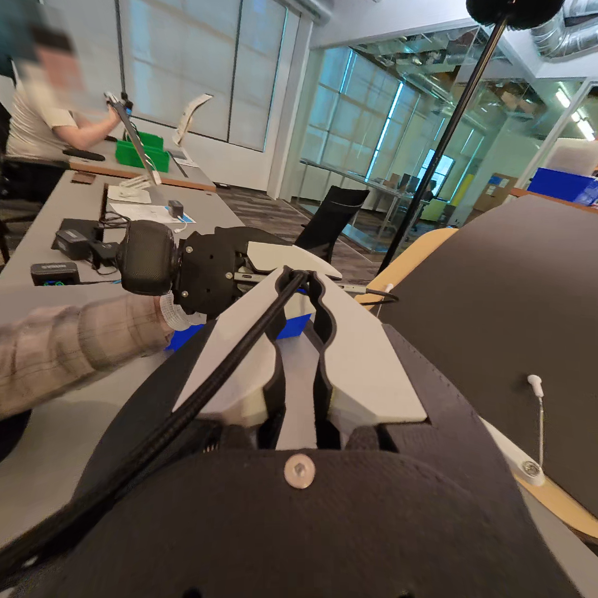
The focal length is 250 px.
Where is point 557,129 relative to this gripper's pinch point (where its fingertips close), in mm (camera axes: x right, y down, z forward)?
(2852, -1855, 2614)

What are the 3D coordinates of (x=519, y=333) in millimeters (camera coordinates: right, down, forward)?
(263, 41, 299)

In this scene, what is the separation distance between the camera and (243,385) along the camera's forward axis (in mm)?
71

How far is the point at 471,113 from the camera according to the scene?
13.967 ft

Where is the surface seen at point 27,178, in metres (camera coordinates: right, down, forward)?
(-1.710, -0.759, 1.581)

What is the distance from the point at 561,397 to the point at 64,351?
52.1 cm

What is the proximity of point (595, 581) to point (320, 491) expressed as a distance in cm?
57.2

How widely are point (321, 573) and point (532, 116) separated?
5648 mm

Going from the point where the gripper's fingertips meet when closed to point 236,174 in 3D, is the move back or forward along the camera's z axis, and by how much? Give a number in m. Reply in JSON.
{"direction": "forward", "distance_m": 4.743}

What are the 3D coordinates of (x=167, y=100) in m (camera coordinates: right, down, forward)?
(-2.040, -3.076, 3.880)

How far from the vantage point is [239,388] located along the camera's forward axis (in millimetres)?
70

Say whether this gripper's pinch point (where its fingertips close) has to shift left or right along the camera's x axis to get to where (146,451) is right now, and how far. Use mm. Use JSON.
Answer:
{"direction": "left", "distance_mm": 34}

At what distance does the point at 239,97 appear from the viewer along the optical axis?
4.281 m

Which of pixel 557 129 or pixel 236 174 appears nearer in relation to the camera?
pixel 557 129

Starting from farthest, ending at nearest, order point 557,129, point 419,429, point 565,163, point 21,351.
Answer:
point 557,129
point 565,163
point 21,351
point 419,429

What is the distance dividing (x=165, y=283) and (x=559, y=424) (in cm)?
37.4

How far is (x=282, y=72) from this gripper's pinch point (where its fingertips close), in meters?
5.754

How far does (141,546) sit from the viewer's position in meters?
0.040

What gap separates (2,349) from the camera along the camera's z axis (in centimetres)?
25.3

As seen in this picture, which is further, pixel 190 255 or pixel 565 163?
pixel 565 163

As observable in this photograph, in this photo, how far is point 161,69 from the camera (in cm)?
366.5

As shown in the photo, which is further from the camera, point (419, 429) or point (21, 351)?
point (21, 351)

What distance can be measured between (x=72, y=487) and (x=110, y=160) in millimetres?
1873

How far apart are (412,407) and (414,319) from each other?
313 mm

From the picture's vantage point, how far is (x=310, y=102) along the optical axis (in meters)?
4.503

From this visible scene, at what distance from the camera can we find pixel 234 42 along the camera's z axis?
3.873 metres

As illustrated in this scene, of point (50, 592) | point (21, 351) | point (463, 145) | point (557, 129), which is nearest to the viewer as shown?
point (50, 592)
